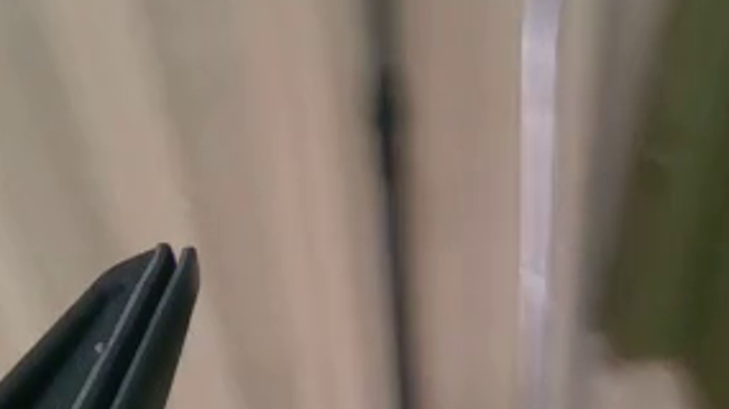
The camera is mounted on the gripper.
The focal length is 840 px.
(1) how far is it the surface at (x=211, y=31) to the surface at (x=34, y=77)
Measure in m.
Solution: 0.186 m
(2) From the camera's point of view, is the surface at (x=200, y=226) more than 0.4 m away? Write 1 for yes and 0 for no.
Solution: 1
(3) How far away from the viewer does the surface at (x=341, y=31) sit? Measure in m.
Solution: 0.776 m
